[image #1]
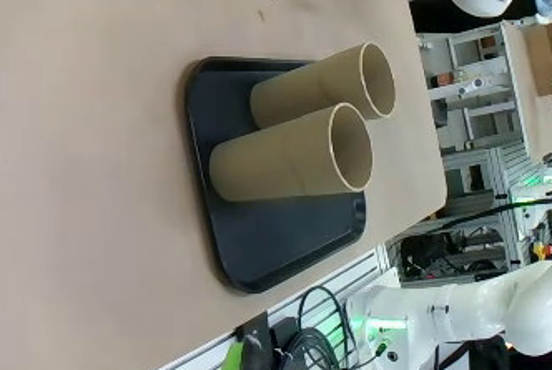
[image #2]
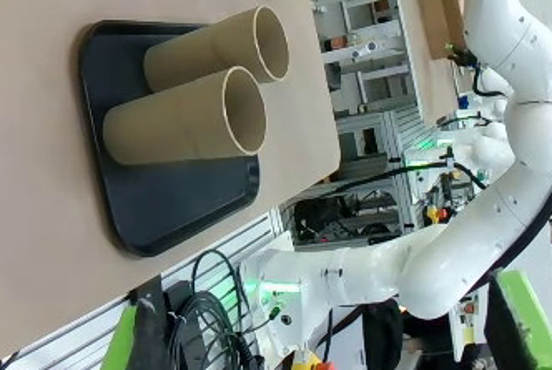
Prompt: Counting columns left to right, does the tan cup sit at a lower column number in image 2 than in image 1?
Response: yes

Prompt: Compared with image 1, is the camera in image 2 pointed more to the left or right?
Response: right

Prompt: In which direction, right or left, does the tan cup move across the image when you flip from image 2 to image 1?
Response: right

